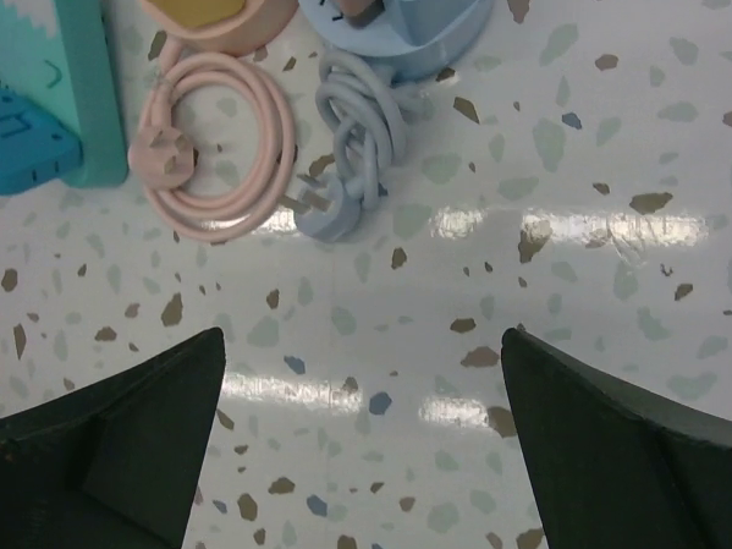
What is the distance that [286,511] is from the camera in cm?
30.6

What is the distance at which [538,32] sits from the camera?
24.8 cm

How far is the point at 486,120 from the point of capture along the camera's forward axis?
0.846 ft

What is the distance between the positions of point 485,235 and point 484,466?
5.18 inches

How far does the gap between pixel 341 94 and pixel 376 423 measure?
18.4 cm

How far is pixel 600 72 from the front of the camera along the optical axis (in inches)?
9.54

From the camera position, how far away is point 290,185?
289mm

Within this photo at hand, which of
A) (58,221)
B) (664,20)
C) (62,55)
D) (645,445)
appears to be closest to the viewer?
(645,445)

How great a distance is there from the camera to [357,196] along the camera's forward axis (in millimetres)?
256

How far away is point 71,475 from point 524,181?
238 millimetres

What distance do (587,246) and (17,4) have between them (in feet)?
1.130

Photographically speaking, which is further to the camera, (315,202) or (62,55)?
(62,55)

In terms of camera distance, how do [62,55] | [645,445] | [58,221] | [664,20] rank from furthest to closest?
[58,221]
[62,55]
[664,20]
[645,445]

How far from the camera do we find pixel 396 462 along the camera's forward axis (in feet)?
0.935

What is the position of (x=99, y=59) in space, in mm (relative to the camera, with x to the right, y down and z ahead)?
(-162, -131, 292)

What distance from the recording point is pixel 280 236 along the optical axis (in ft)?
0.961

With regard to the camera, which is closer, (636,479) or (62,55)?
(636,479)

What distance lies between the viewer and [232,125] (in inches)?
11.62

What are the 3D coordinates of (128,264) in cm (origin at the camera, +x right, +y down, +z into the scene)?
(-16.0, -0.7, 32.2)

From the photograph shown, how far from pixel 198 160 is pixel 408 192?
5.35 inches

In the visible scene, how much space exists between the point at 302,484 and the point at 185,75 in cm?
26.5

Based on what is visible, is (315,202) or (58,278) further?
(58,278)

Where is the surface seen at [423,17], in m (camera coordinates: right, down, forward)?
(0.024, -0.109, 0.204)
